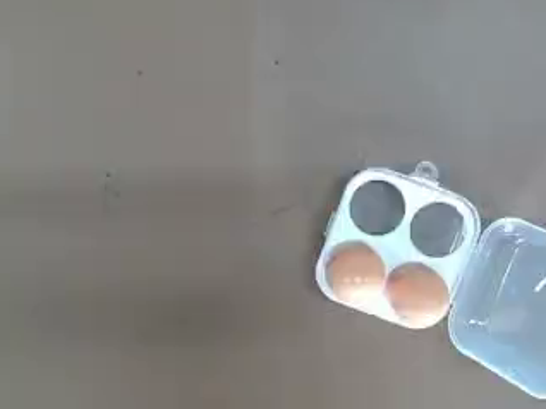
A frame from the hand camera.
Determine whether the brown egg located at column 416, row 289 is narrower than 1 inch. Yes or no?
No.
